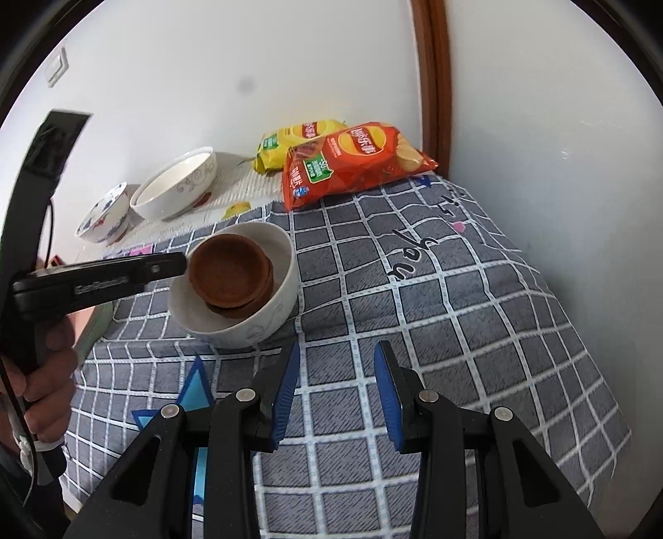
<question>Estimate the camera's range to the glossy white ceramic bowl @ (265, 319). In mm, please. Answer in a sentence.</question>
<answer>In camera coordinates, the glossy white ceramic bowl @ (265, 319) has a depth of 176 millimeters.</answer>
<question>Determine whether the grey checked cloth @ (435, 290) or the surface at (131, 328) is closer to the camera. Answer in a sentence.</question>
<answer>Checking the grey checked cloth @ (435, 290) against the surface at (131, 328), the one with less depth is the grey checked cloth @ (435, 290).</answer>
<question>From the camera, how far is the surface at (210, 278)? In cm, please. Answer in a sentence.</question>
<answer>The surface at (210, 278) lies at roughly 20.7 centimeters from the camera.</answer>
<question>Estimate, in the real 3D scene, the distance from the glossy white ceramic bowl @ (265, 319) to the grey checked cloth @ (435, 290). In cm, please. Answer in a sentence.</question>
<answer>The glossy white ceramic bowl @ (265, 319) and the grey checked cloth @ (435, 290) sit about 14.2 centimeters from each other.</answer>
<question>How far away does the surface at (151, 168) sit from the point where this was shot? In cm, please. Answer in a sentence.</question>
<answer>The z-distance from the camera to the surface at (151, 168) is 44.7 centimeters.</answer>
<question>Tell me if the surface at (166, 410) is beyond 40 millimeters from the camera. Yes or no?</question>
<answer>Yes</answer>
